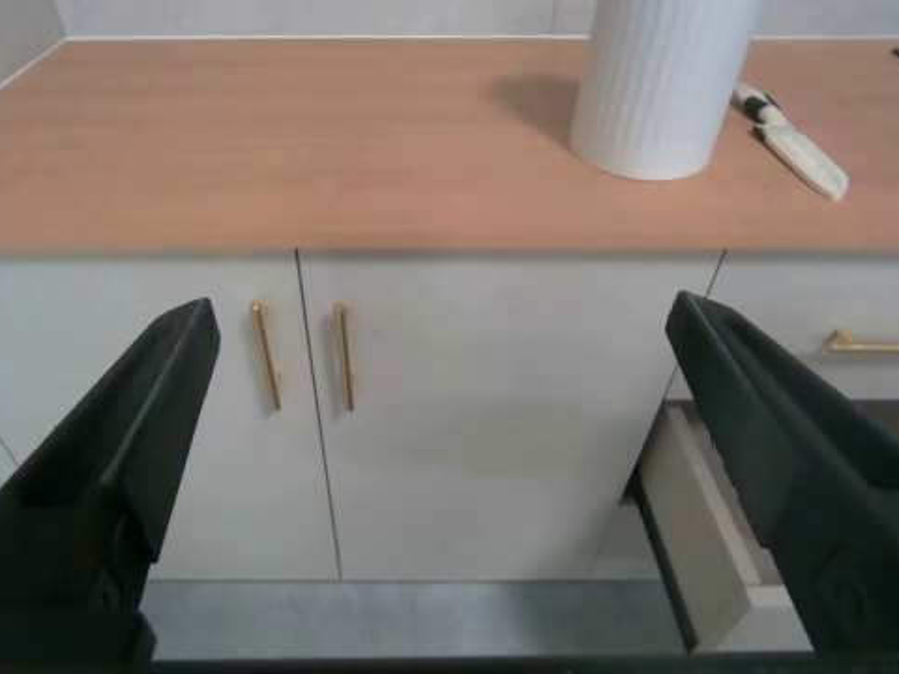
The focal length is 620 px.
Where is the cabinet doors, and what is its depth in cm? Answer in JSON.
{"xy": [300, 394], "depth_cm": 68.7}
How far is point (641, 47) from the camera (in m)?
0.54
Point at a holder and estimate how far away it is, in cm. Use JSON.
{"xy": [656, 85], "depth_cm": 55.3}
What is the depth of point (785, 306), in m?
0.62
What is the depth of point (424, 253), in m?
0.55
